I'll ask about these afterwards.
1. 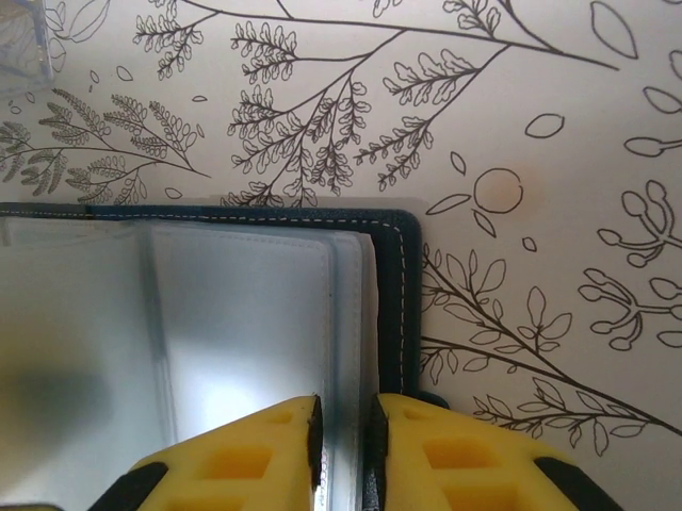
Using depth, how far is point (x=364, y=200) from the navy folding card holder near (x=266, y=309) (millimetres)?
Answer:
34 mm
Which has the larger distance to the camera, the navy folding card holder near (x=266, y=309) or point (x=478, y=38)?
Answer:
The navy folding card holder near (x=266, y=309)
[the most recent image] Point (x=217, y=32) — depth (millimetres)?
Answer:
101 mm
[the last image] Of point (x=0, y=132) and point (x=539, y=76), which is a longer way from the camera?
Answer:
Point (x=0, y=132)
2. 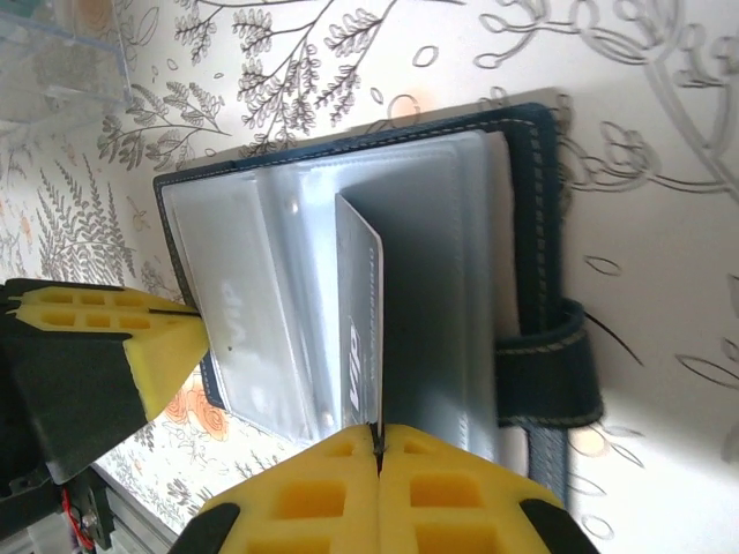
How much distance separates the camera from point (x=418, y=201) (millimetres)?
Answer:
104 mm
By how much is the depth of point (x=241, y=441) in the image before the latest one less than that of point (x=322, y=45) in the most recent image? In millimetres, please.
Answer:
52 mm
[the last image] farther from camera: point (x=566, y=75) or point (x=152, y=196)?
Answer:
Point (x=152, y=196)
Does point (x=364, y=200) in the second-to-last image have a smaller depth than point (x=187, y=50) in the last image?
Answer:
Yes
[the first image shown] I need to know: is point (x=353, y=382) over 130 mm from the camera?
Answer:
No
